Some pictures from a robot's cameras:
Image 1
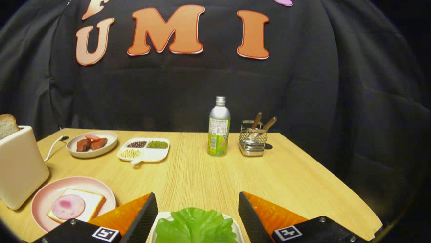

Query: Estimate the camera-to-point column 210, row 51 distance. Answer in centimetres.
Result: 66.9cm
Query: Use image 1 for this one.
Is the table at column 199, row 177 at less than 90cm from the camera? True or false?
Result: True
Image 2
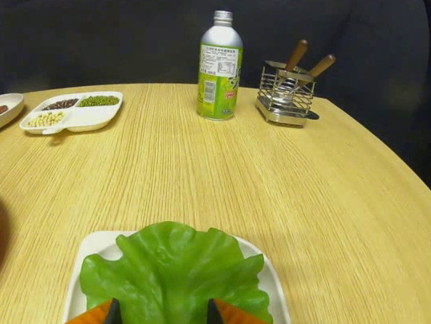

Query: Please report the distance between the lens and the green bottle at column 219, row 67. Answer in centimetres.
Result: 37.4cm
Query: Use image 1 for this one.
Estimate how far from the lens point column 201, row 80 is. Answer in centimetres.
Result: 71.5cm
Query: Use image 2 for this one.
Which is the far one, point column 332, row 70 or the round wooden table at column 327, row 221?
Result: Point column 332, row 70
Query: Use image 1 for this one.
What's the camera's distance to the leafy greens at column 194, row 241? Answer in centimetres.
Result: 16.1cm
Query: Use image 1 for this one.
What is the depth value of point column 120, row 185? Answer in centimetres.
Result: 30.5cm
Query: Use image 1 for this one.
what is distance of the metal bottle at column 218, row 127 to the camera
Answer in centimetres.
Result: 46.5cm
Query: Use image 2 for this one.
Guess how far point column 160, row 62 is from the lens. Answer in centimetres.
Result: 63.9cm
